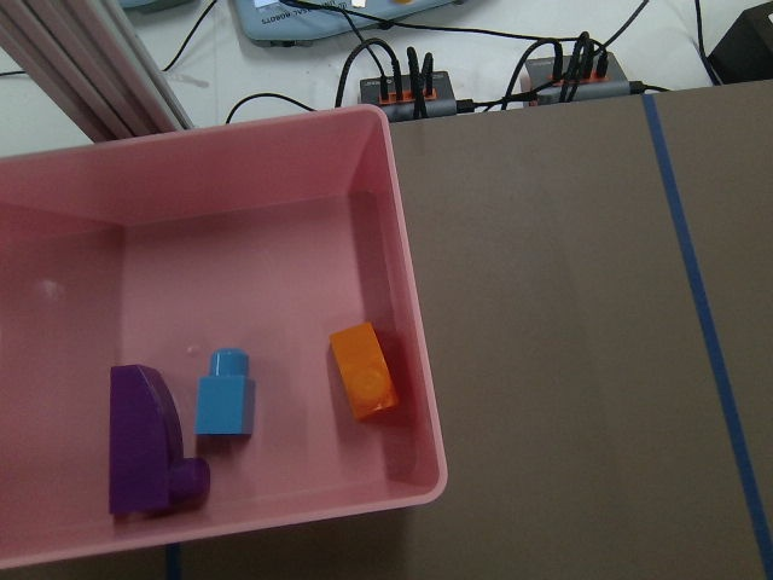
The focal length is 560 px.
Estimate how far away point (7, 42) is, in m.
0.303
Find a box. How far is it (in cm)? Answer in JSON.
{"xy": [160, 250], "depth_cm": 43.6}
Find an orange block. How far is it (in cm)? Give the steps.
Position in the image: (358, 353)
Endpoints: (342, 378), (386, 363)
Size in the image = √((386 - 342)² + (378 - 363)²) = 46 px
Physical size ≈ 3.0 cm
Distance from the camera = focal length · physical size / size in the image = 560 · 3.0 / 46 = 36.5 cm
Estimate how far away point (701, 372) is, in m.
0.404
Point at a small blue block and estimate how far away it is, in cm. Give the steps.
Position in the image: (226, 392)
Endpoints: (225, 349), (225, 434)
Size in the image = 434 - 349 = 85 px
Physical size ≈ 5.6 cm
Distance from the camera = focal length · physical size / size in the image = 560 · 5.6 / 85 = 36.9 cm
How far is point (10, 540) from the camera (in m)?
0.371
